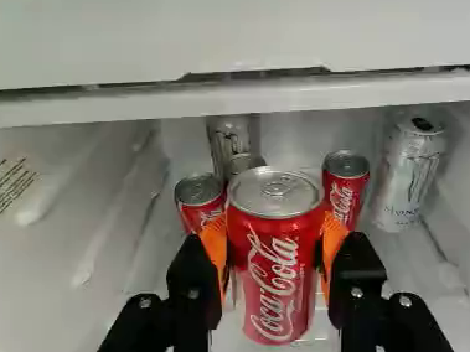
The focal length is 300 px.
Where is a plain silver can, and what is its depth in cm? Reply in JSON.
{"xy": [416, 143], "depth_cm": 31.5}
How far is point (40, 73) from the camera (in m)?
0.151
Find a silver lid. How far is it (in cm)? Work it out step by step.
Location: (344, 164)
Endpoints: (323, 164), (368, 164)
Apparent size = 368 - 323 = 45 px
Physical size ≈ 5.9 cm
Depth = focal length * physical size / apparent size = 300 * 5.9 / 45 = 39.3 cm
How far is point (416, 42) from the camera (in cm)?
15.7
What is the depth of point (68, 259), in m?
0.257
